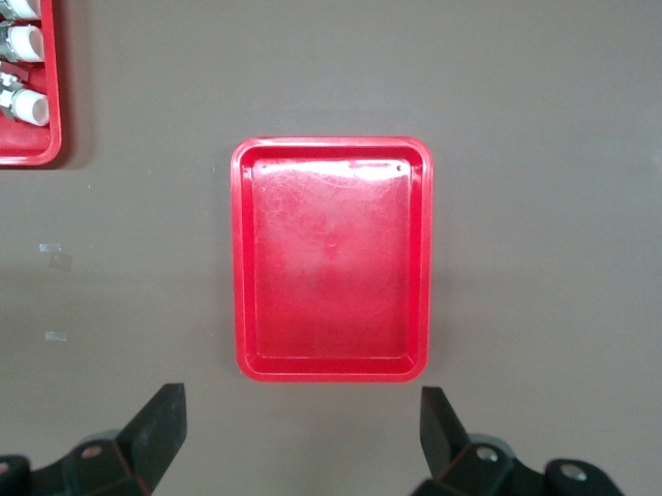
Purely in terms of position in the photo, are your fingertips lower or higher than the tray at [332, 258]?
The fingertips are lower in the photo.
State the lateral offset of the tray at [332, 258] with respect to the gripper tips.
My estimate is 13 mm to the right.
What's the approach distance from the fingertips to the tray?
402 mm from the fingertips.
